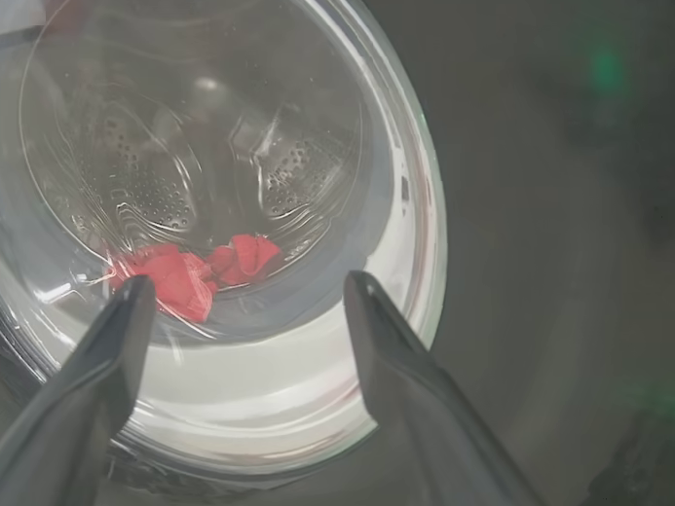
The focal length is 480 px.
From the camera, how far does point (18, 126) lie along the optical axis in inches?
12.31

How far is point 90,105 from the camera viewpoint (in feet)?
1.118

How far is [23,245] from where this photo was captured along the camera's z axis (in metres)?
0.346

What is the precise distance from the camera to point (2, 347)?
0.336m

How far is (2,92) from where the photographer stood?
29.1 centimetres

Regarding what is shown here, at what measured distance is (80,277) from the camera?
38.0 cm

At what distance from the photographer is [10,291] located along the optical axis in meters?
0.345

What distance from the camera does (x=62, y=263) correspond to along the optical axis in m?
0.370
